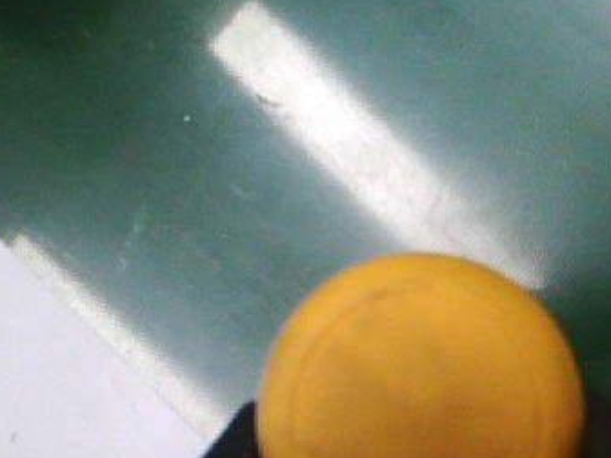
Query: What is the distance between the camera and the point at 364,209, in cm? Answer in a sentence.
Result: The range from the camera to the point at 364,209 is 21.1 cm.
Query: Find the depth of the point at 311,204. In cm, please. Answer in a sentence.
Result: The distance between the lens and the point at 311,204 is 21.4 cm.
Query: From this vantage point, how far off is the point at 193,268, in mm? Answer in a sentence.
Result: The depth of the point at 193,268 is 220 mm.
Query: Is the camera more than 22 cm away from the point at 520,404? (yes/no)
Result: no
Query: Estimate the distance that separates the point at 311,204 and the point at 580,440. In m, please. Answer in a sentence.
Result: Between the point at 311,204 and the point at 580,440, the distance is 0.123 m.
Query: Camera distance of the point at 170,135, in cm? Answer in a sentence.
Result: The estimated depth of the point at 170,135 from the camera is 22.4 cm.
